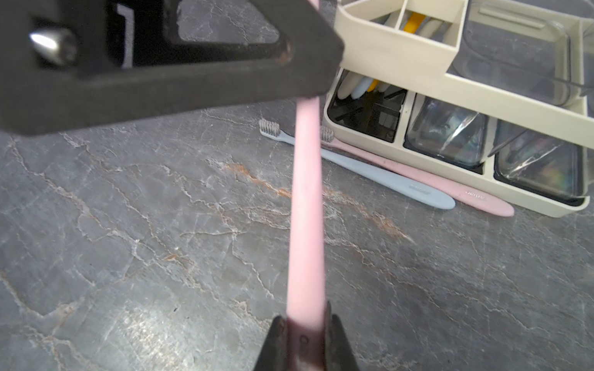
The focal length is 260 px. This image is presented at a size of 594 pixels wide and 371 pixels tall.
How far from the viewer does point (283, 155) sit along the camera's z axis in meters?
0.24

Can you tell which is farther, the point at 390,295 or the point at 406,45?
the point at 390,295

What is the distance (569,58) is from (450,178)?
0.10 metres

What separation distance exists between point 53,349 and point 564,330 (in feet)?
1.23

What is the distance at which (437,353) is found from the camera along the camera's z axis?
0.608 ft

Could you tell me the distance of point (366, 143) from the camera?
0.23 metres

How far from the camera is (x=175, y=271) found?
20.8 cm

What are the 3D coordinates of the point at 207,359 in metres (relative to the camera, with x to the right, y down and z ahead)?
(-0.063, 0.116, 0.186)

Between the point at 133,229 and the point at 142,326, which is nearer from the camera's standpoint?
the point at 142,326

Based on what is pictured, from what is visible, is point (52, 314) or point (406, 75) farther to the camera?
point (52, 314)

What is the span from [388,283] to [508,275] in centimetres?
9.7

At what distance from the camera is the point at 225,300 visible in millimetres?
200

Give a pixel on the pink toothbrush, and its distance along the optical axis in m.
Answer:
(306, 221), 0.091 m

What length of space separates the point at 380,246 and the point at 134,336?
0.648ft

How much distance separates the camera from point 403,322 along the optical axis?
19.3cm

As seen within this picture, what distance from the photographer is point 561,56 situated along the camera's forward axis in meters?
0.17

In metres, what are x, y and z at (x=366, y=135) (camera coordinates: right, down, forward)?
(0.062, -0.041, 0.230)

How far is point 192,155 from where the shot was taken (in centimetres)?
24.6
